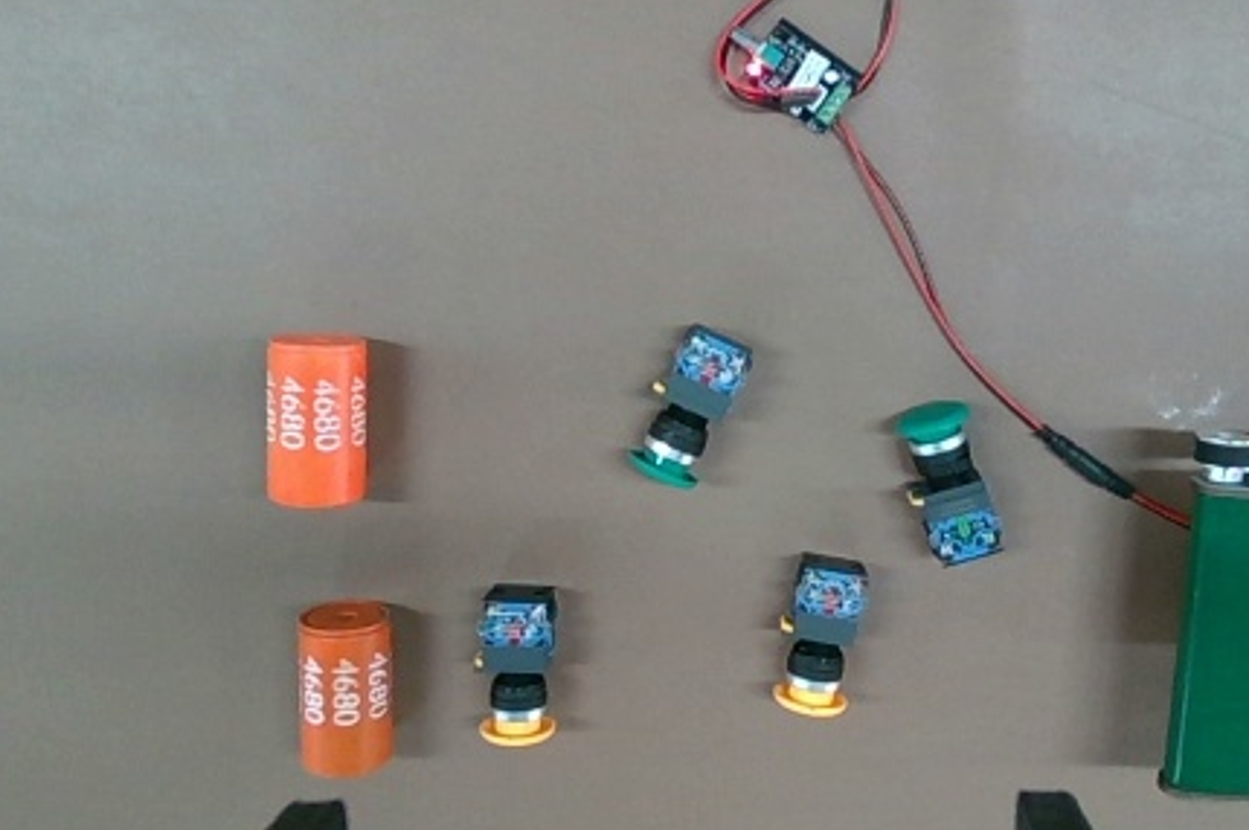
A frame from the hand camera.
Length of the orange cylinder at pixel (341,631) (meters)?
0.088m.
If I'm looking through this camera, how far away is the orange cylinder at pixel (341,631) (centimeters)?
56.4cm.
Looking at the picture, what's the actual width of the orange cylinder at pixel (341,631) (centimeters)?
4.3cm.
